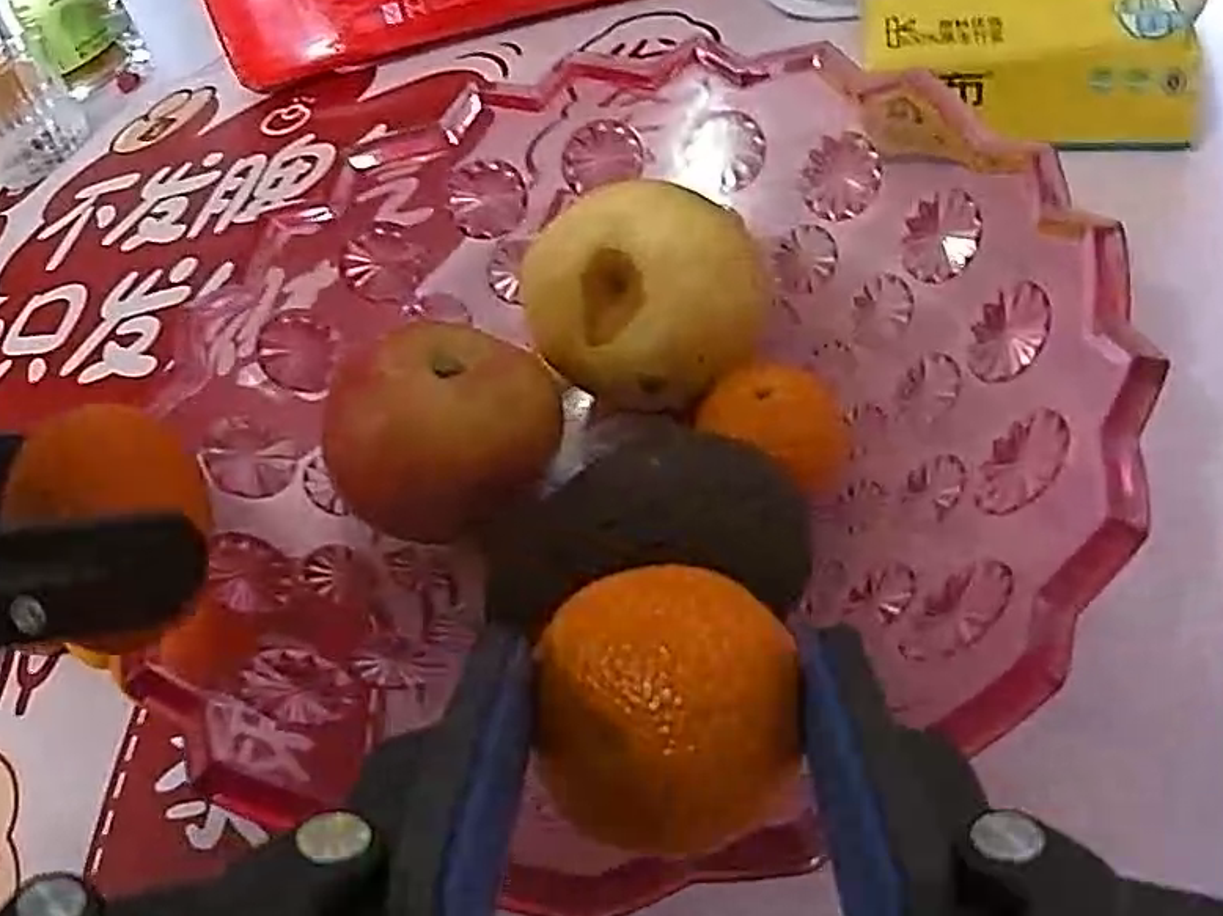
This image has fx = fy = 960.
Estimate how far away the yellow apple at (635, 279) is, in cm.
27.6
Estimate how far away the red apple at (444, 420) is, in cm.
26.1
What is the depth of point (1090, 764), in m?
0.208
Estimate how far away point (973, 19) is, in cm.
32.6
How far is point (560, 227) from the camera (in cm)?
27.5
